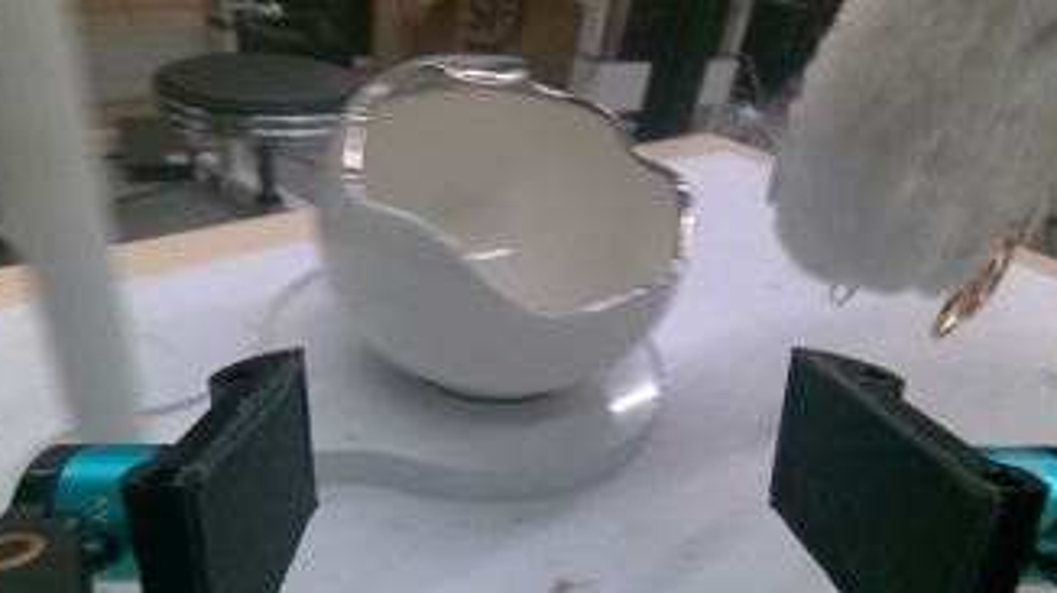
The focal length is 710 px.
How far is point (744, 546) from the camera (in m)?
0.245
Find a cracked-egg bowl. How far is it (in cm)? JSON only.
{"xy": [510, 244], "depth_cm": 31.4}
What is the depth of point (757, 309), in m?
0.394
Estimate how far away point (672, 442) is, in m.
0.287
